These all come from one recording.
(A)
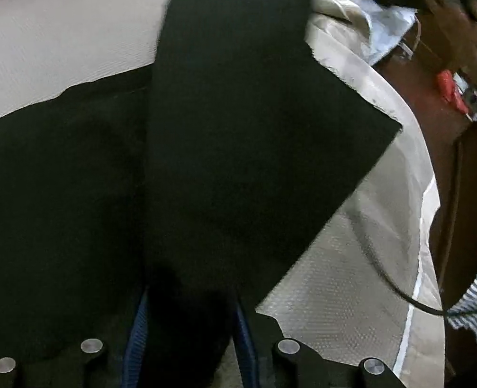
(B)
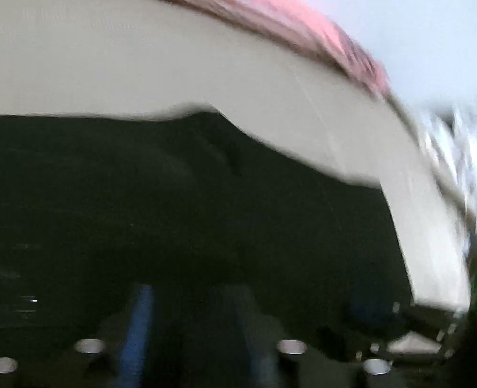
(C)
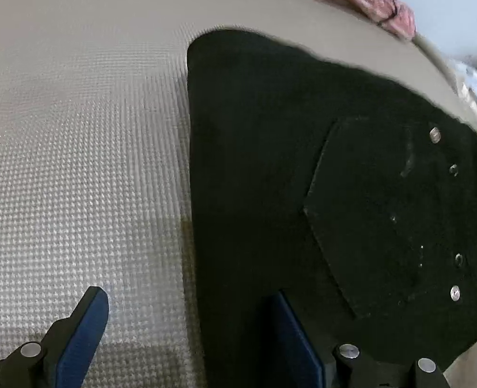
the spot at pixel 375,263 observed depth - 14.3 centimetres.
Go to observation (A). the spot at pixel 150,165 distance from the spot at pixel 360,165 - 18.3 centimetres.
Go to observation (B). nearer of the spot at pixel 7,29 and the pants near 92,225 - The pants near 92,225.
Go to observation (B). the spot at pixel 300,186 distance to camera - 30.3 centimetres.
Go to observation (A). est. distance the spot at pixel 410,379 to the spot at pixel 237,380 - 14.7 centimetres.
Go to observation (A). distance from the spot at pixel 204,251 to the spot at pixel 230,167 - 6.1 centimetres.
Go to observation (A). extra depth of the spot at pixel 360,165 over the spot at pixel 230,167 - 6.4 centimetres.
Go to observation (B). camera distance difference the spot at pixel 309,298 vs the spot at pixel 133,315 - 15.2 centimetres.
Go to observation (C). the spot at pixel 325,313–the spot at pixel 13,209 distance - 16.1 centimetres.
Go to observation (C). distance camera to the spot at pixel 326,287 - 12.7 centimetres.
